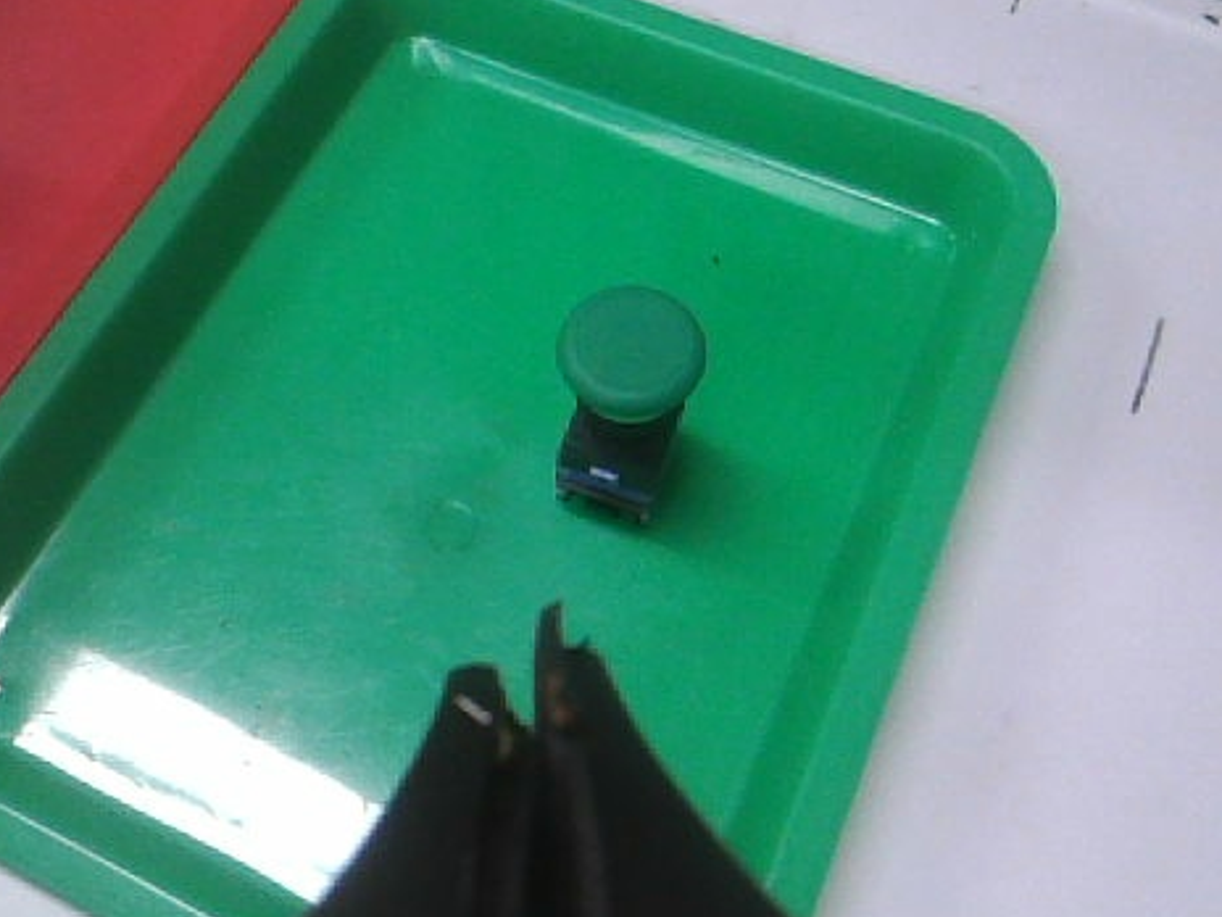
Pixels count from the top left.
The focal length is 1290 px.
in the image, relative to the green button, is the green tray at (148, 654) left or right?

left

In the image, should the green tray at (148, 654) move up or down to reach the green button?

up

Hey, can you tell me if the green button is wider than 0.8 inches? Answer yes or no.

yes

